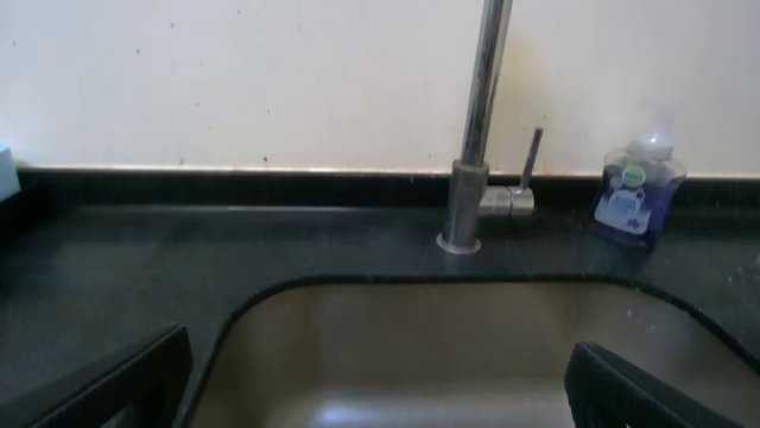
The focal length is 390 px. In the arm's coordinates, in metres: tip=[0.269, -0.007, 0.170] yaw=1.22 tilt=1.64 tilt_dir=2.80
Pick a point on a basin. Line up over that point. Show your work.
Basin: pixel (476, 345)
Spot straight below the gripper: below the image
Error right in the image ≈ 0.063 m
Error up in the image ≈ 0.140 m
Image right, in the arm's axes = (cos(yaw), sin(yaw)) = (cos(1.22), sin(1.22)) = (0.344, 0.939)
Image up, in the arm's axes = (-sin(yaw), cos(yaw)) = (-0.939, 0.344)
Move = error right * image right + error up * image up = 0.063 * (0.344, 0.939) + 0.140 * (-0.939, 0.344) = (-0.110, 0.107) m
Goal = tip + move = (0.269, -0.007) + (-0.110, 0.107) = (0.159, 0.100) m
Distance to move = sqrt((-0.110)^2 + 0.107^2) = 0.153 m
Lined up before the move (within 0.02 m)? 0.153 >= 0.02, so no
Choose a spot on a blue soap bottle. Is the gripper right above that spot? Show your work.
Blue soap bottle: pixel (639, 189)
Spot straight below the gripper: below the image
Error right in the image ≈ 0.227 m
Error up in the image ≈ 0.277 m
Image right, in the arm's axes = (cos(yaw), sin(yaw)) = (cos(1.22), sin(1.22)) = (0.344, 0.939)
Image up, in the arm's axes = (-sin(yaw), cos(yaw)) = (-0.939, 0.344)
Move = error right * image right + error up * image up = 0.227 * (0.344, 0.939) + 0.277 * (-0.939, 0.344) = (-0.182, 0.308) m
Goal = tip + move = (0.269, -0.007) + (-0.182, 0.308) = (0.087, 0.301) m
Distance to move = sqrt((-0.182)^2 + 0.308^2) = 0.358 m
Lined up (within 0.02 m)? 0.358 >= 0.02, so no
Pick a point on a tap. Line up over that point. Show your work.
Tap: pixel (482, 131)
Spot straight below the gripper: below the image
Error right in the image ≈ 0.071 m
Error up in the image ≈ 0.268 m
Image right, in the arm's axes = (cos(yaw), sin(yaw)) = (cos(1.22), sin(1.22)) = (0.344, 0.939)
Image up, in the arm's axes = (-sin(yaw), cos(yaw)) = (-0.939, 0.344)
Move = error right * image right + error up * image up = 0.071 * (0.344, 0.939) + 0.268 * (-0.939, 0.344) = (-0.227, 0.159) m
Goal = tip + move = (0.269, -0.007) + (-0.227, 0.159) = (0.042, 0.152) m
Distance to move = sqrt((-0.227)^2 + 0.159^2) = 0.277 m
Lined up before the move (within 0.02 m)? 0.277 >= 0.02, so no
